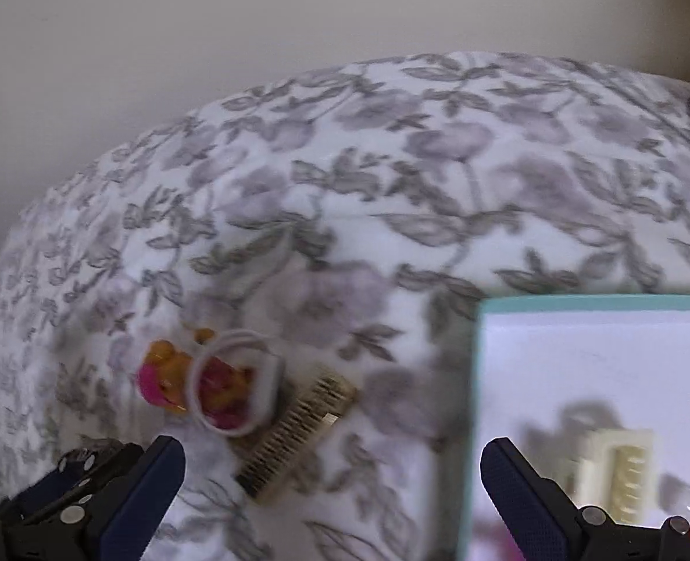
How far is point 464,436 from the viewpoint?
0.16 m

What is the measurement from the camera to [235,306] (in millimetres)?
230

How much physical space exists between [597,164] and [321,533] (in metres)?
0.30

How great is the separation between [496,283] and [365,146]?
149mm

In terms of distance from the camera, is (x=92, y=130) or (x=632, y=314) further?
(x=92, y=130)

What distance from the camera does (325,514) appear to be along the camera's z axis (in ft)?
0.51

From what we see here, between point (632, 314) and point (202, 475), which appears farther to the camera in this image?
point (202, 475)

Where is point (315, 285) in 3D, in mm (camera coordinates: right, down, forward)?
(-18, 3, 220)

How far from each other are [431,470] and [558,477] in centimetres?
6.5

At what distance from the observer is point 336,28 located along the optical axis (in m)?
0.33

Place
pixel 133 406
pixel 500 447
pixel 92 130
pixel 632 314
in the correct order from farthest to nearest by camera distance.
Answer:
pixel 92 130 > pixel 133 406 > pixel 632 314 > pixel 500 447

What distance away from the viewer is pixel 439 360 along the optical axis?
0.585ft

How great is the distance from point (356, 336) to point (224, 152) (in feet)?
0.79

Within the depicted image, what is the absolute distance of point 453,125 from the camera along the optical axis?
258 mm

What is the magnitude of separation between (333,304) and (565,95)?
11.19 inches

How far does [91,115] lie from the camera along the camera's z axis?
41.5 centimetres

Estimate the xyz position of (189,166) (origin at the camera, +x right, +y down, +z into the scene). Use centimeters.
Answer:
(-15.8, -12.3, 33.4)

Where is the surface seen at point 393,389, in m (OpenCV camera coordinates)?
(0.025, 0.056, 0.177)

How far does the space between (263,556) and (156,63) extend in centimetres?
53.1

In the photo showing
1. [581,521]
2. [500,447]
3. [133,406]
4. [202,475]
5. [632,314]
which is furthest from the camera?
[133,406]

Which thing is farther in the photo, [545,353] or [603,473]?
[545,353]

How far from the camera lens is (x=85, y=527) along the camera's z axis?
0.05 meters

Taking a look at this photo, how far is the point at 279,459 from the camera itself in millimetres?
161
